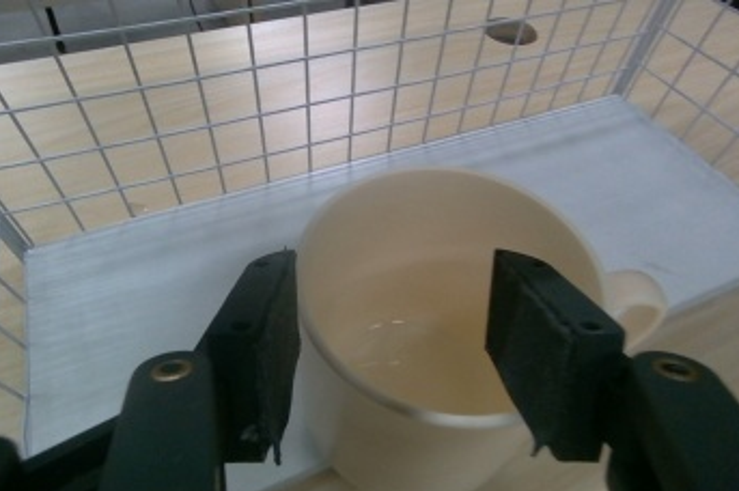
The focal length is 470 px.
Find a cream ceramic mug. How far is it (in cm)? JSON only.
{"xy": [403, 313], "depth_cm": 20.7}
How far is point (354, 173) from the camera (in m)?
0.28
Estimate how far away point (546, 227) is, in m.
0.15
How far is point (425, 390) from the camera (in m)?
0.19
